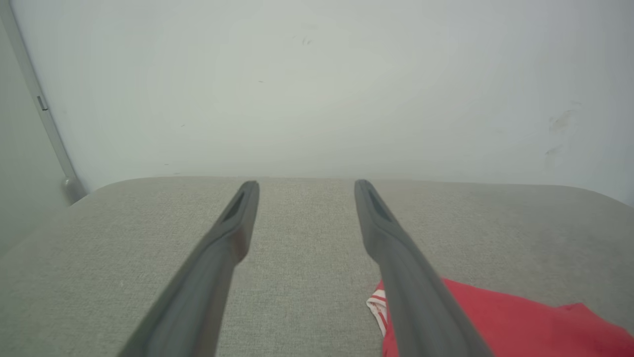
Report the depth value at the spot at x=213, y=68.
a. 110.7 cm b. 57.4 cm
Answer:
b.
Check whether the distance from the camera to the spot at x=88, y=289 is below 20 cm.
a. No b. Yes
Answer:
a.
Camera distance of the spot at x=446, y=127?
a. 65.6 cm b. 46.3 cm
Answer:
a.
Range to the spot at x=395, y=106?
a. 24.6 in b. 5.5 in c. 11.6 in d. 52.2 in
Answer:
a.
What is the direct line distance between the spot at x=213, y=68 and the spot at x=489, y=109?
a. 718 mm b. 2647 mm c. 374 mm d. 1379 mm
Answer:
a.
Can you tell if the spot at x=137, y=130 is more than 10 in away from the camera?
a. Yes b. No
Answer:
a.
